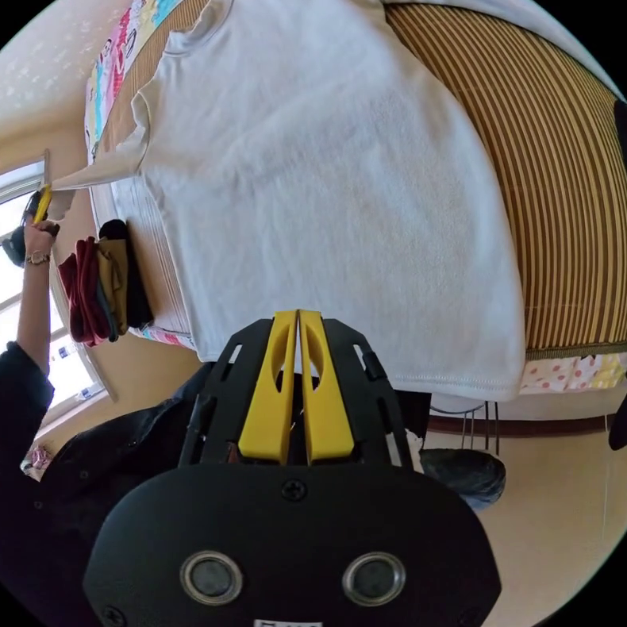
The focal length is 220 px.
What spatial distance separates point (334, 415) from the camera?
0.069 metres

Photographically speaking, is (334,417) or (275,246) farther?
(275,246)

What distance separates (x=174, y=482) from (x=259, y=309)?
1.013ft

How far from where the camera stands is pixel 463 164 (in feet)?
0.478

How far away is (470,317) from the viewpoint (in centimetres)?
19.1

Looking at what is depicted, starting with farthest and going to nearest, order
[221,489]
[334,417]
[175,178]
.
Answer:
[175,178] > [334,417] > [221,489]

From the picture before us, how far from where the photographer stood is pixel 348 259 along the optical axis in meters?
0.242

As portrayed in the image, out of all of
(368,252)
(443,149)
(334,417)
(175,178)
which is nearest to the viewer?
(334,417)

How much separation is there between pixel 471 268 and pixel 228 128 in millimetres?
364

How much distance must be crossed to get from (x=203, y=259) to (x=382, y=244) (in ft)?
1.038

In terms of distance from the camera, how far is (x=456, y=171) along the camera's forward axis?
0.499ft

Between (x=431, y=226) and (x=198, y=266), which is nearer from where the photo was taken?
(x=431, y=226)

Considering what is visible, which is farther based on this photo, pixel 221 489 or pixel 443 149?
pixel 443 149

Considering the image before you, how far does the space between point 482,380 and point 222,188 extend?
427 millimetres

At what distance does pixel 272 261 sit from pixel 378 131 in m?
0.204

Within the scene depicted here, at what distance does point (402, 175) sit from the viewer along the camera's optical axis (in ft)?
0.589

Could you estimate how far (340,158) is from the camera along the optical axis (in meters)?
0.201

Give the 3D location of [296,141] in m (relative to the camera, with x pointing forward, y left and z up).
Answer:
(0.214, 0.015, 0.199)

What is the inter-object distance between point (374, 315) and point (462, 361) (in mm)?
110

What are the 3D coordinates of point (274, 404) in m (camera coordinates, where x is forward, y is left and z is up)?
(0.070, 0.013, -0.031)

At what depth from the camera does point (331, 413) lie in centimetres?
6.9

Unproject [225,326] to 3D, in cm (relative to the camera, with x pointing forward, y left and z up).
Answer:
(40.1, 16.7, -2.5)

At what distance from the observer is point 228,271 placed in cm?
34.9
